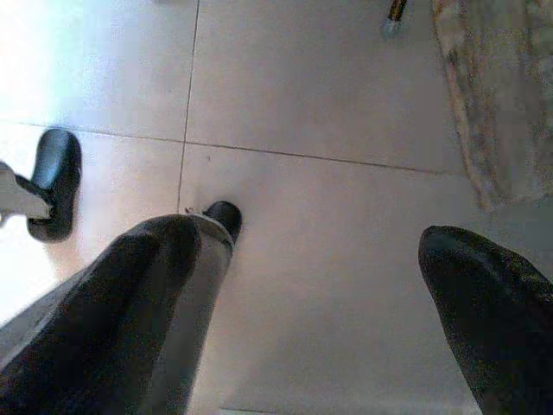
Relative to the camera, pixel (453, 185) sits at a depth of 62.0 cm.
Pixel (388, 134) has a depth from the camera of 60.4 cm.
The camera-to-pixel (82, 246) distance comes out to 59.2 cm.
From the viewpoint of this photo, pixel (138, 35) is 56.7 cm away.
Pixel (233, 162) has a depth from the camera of 59.2 cm.
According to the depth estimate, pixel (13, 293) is 59.3 cm from the camera.
